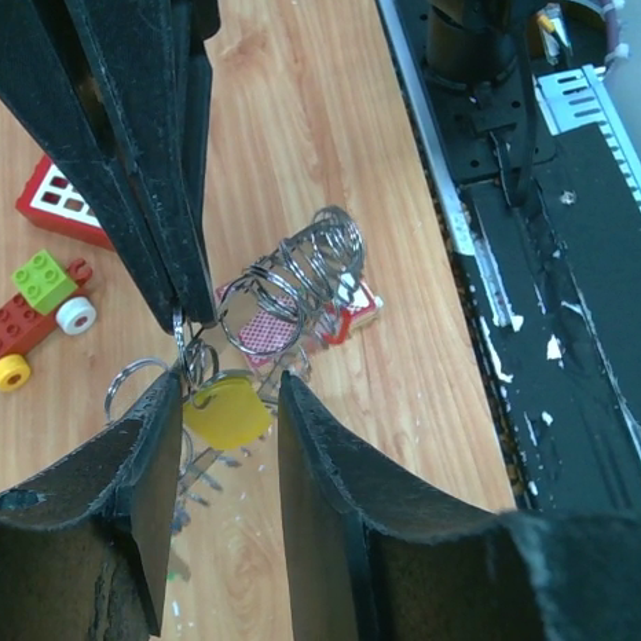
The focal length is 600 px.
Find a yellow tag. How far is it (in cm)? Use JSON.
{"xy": [234, 420], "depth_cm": 15.6}
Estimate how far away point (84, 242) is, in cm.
47.2
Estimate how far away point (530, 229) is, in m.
0.397
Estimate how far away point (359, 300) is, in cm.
38.6
